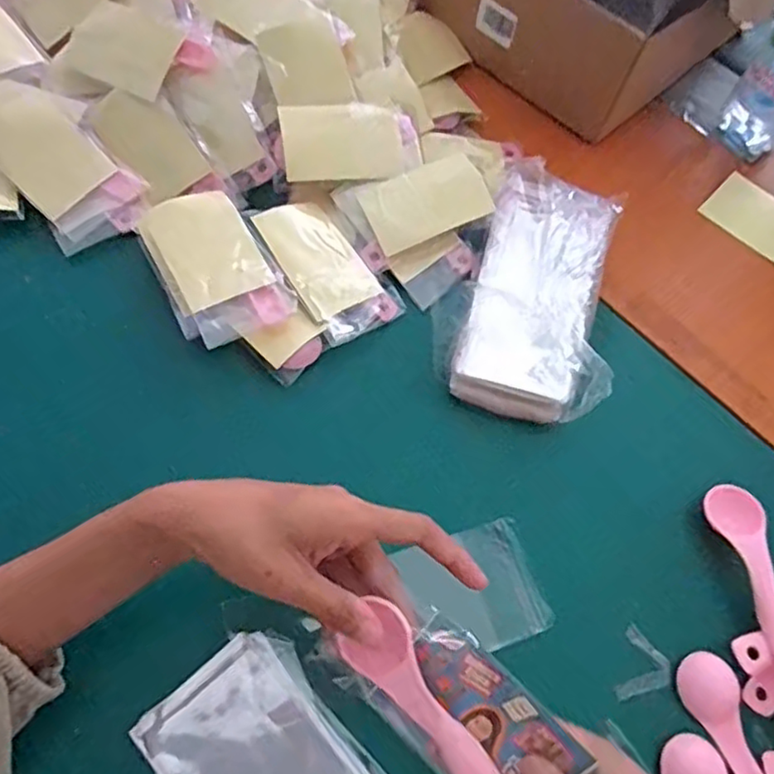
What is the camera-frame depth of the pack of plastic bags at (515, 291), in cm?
47.4
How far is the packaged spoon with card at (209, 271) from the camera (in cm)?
43.5
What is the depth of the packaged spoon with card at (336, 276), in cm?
46.1
